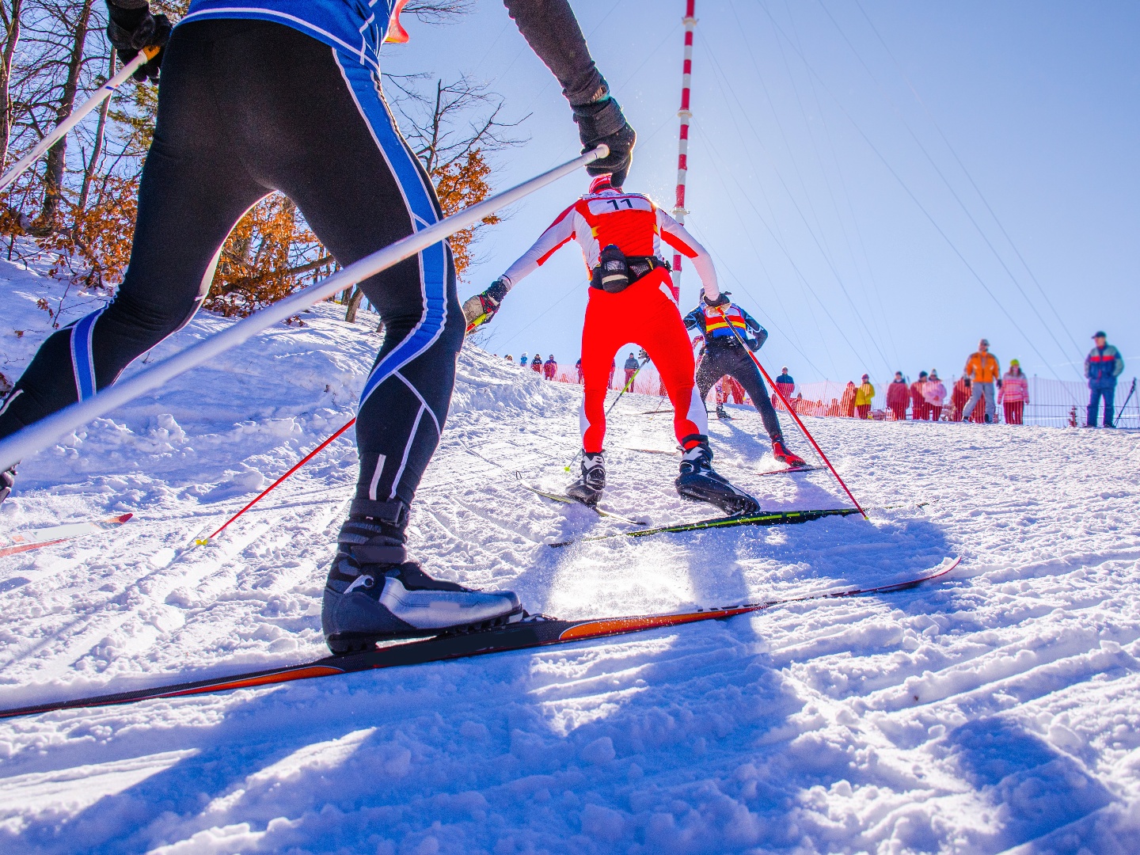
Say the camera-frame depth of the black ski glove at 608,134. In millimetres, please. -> It's about 1396mm away.
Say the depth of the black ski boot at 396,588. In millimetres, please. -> It's about 984mm away.
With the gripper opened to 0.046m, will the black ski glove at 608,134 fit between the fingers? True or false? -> false
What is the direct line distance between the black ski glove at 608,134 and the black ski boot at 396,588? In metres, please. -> Approximately 0.980m.
